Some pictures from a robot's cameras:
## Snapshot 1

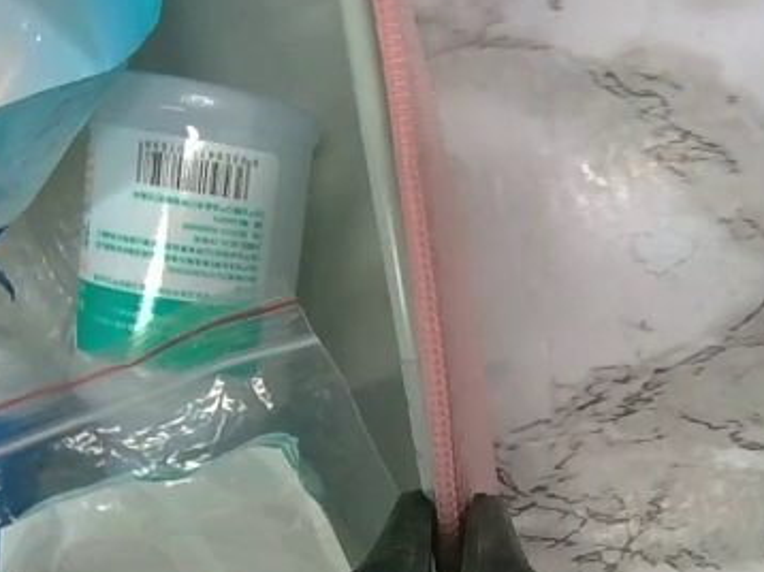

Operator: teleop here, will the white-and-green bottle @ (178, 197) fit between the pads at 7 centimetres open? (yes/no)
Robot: Yes.
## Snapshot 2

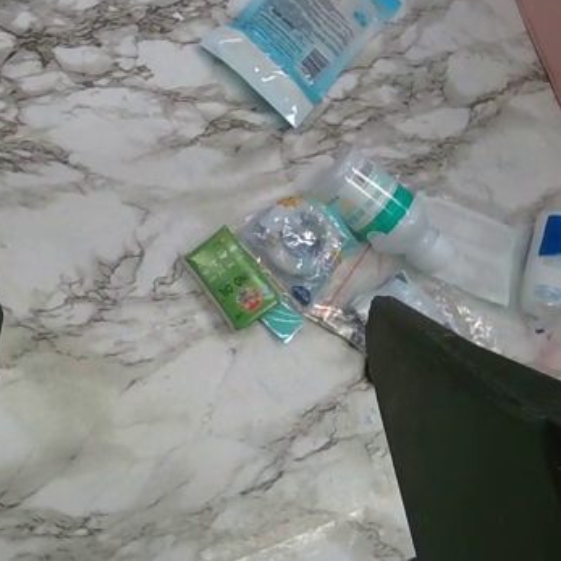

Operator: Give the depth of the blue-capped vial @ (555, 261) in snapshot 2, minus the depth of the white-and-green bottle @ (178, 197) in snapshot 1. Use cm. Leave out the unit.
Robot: 30.4
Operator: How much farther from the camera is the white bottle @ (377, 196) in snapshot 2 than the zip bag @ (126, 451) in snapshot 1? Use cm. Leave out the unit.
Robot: 25.1
